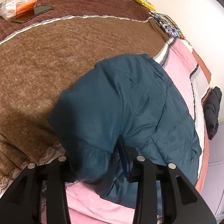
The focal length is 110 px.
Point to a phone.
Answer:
(33, 13)

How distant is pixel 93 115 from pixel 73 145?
0.116 feet

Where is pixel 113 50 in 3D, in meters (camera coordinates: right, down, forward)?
(0.009, -0.164, 0.250)

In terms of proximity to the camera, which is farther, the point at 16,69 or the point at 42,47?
the point at 42,47

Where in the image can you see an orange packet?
(16, 7)

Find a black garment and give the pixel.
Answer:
[213, 110]

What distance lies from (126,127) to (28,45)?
0.245m

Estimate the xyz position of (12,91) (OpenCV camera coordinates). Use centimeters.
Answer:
(-15.4, -3.3, 11.0)

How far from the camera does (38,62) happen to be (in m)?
0.141

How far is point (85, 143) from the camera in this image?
0.093m

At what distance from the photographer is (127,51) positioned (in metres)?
0.282

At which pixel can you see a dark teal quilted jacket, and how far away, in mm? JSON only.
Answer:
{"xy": [137, 103], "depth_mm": 164}

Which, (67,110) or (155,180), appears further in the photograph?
(67,110)

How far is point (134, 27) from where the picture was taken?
0.429 m

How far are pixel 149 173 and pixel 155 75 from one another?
0.214 m

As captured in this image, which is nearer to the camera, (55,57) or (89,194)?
(89,194)

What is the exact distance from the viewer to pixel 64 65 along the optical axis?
6.53 inches

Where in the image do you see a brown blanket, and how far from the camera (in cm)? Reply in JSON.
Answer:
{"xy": [25, 77], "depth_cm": 12.5}

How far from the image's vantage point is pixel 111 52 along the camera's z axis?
0.796ft

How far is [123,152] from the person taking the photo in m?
0.090

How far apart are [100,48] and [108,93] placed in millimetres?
165

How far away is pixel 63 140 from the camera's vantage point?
9.6 centimetres
